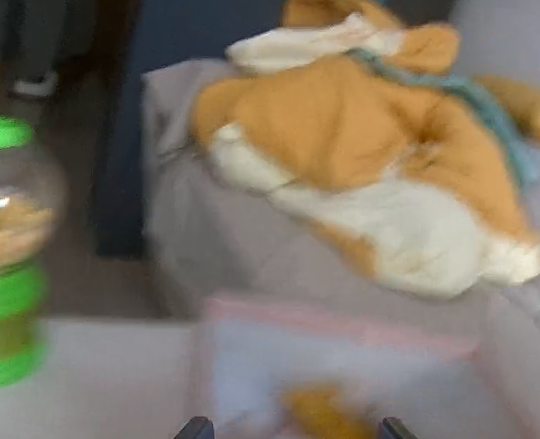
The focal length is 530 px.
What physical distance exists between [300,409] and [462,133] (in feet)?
2.723

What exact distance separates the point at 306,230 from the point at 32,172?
0.661 m

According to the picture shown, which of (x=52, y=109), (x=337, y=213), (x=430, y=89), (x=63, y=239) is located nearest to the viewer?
(x=337, y=213)

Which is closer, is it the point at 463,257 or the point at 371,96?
the point at 463,257

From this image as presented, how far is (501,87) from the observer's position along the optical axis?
1.186m

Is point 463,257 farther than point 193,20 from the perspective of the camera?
No

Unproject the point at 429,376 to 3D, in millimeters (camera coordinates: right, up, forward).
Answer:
(113, -109, 350)

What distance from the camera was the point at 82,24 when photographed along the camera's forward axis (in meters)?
1.358

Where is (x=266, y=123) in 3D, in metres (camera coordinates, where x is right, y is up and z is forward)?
(-0.007, 0.182, 0.986)

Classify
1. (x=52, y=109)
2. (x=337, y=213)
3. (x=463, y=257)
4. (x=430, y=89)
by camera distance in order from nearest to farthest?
(x=463, y=257), (x=337, y=213), (x=430, y=89), (x=52, y=109)

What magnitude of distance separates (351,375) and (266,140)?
2.286 feet

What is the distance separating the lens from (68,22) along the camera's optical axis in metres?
1.262

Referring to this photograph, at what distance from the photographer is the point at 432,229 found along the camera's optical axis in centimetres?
79.3

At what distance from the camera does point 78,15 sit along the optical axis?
1.310 m

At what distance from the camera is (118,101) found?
146.4cm

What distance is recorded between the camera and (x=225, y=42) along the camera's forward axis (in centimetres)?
145.6

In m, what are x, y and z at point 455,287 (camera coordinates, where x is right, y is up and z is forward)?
(0.283, -0.099, 0.767)

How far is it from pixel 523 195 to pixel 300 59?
572 mm

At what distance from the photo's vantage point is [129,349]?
13.69 inches

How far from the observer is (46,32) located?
45.97 inches

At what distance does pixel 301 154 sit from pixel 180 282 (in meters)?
0.393

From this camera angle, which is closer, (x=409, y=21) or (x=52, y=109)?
(x=409, y=21)

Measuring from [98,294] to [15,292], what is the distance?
118.0 cm
